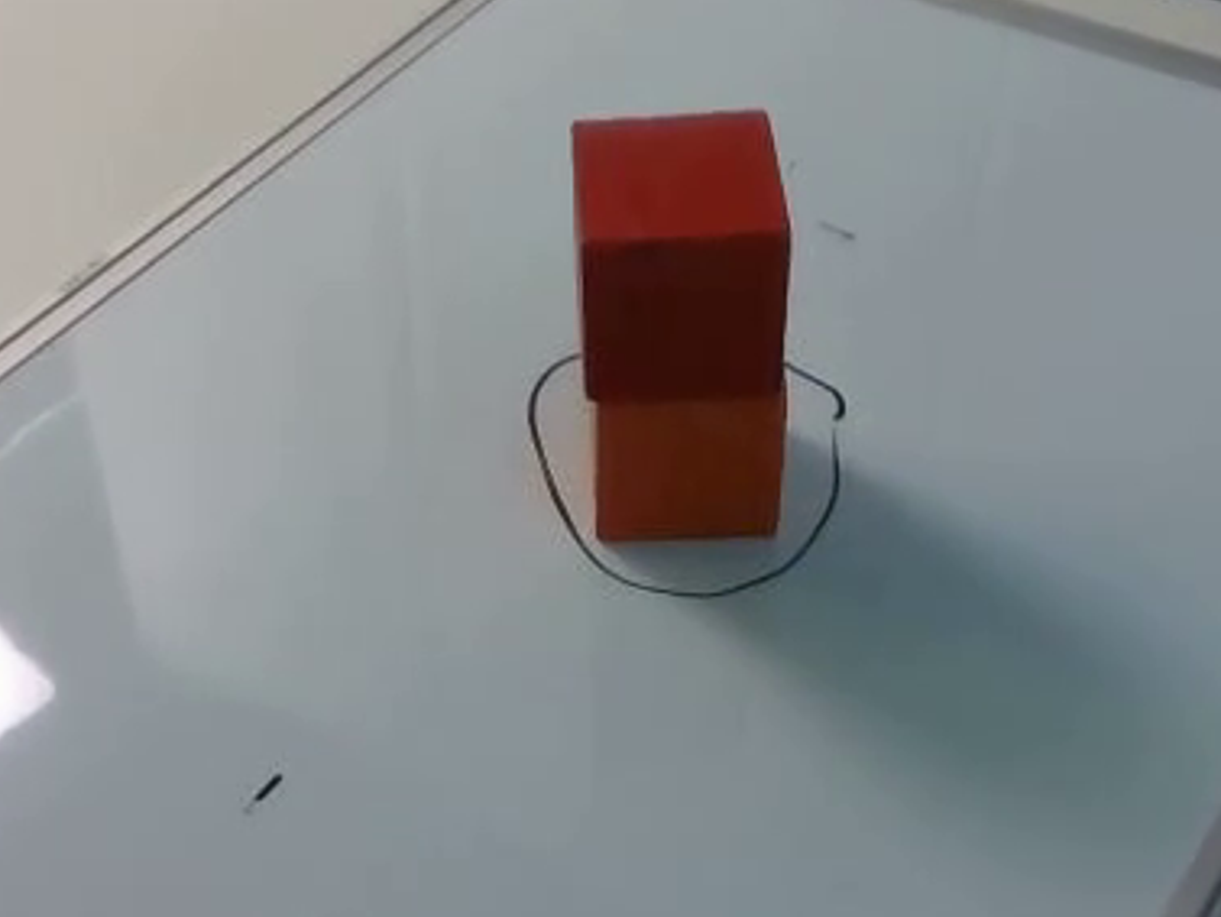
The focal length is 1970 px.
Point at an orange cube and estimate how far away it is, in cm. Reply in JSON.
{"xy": [684, 464], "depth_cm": 51.0}
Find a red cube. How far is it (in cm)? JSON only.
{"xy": [678, 196], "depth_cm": 46.9}
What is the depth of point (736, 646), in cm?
50.9
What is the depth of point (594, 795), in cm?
48.0
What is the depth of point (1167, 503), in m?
0.539
